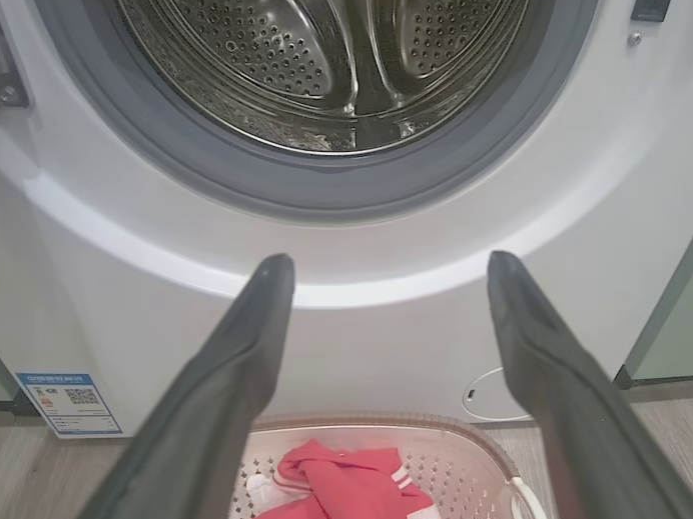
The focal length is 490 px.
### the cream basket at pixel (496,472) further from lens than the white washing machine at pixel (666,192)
Yep

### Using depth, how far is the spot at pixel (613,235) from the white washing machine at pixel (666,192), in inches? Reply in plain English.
The Euclidean distance from the spot at pixel (613,235) to the white washing machine at pixel (666,192) measures 2.1in.

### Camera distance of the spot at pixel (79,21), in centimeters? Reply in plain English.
In this image, the depth of the spot at pixel (79,21) is roughly 30.6cm.

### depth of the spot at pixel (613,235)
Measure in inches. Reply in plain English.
The camera is separated from the spot at pixel (613,235) by 15.1in.

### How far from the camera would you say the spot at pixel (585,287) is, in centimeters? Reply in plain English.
The depth of the spot at pixel (585,287) is 42.3cm.

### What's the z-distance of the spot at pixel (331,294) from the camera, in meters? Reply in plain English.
The spot at pixel (331,294) lies at roughly 0.441m from the camera.

